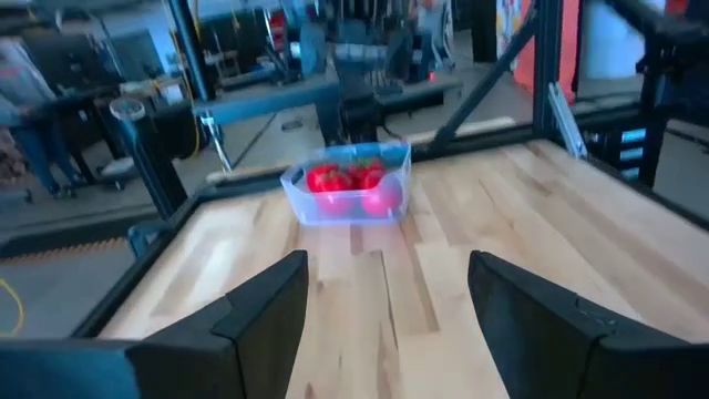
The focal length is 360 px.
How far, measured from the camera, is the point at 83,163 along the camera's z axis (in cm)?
382.9

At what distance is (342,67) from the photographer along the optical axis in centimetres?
46.4

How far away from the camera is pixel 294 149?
12.707 feet

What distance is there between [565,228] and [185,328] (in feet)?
1.61

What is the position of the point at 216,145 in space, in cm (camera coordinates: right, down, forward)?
(-46.3, -19.0, 117.7)

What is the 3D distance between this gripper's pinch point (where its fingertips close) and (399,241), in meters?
0.39

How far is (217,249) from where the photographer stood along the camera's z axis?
57.1 centimetres

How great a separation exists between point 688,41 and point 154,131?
1660 mm

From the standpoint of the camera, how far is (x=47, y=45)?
11.031 feet

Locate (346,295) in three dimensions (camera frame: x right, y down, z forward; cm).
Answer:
(-1.3, 10.8, 42.1)

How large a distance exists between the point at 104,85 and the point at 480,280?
469.3cm

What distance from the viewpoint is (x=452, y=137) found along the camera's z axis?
2.471 feet

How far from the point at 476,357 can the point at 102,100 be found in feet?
14.88

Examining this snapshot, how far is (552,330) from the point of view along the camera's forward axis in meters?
0.07

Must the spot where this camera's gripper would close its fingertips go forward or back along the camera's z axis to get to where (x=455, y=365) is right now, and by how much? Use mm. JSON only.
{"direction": "forward", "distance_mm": 205}

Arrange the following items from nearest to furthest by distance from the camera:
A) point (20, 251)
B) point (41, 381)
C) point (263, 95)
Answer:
point (41, 381) → point (263, 95) → point (20, 251)

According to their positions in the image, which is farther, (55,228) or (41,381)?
(55,228)

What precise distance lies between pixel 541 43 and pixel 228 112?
32.09 inches

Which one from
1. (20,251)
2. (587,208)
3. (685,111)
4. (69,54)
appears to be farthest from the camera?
(69,54)

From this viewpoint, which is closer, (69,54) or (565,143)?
(565,143)

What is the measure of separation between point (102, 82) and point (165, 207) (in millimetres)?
3093

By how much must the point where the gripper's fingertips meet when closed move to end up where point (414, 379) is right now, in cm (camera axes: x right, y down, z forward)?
(4.0, 13.4, 20.0)

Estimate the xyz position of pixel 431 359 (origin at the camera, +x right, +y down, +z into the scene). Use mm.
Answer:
(67, 142, 324)

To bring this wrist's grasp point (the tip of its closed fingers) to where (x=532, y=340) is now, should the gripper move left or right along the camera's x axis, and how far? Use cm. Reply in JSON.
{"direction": "right", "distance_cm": 2.6}

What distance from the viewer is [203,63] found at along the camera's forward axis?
1.04 meters

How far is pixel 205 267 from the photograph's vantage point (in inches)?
21.04

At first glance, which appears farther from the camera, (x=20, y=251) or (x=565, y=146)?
(x=20, y=251)
